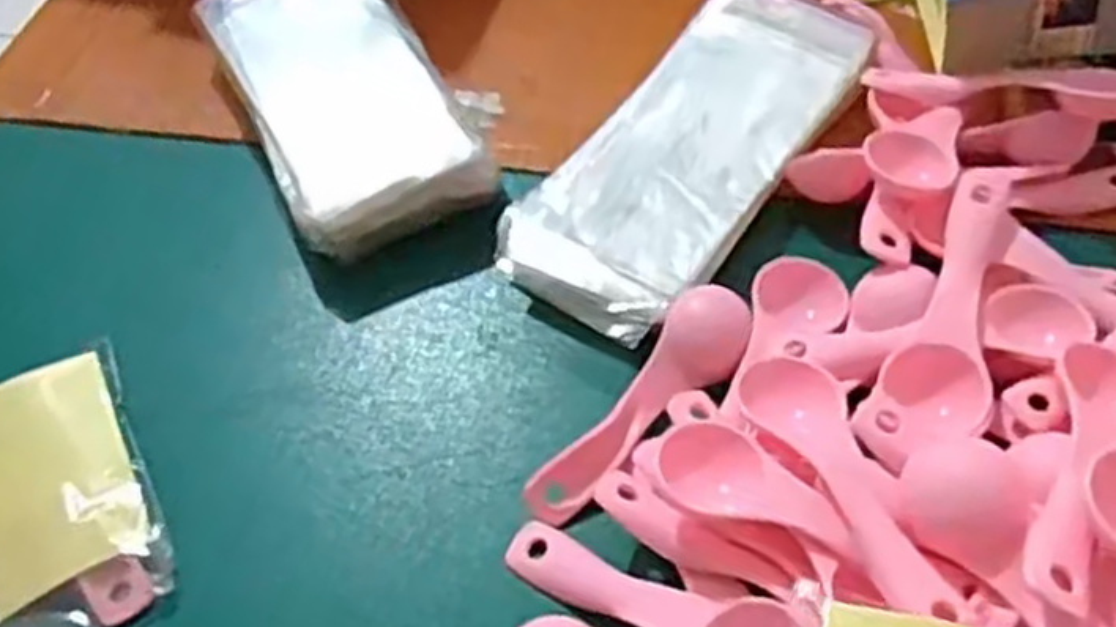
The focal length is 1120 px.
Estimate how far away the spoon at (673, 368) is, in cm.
41.4
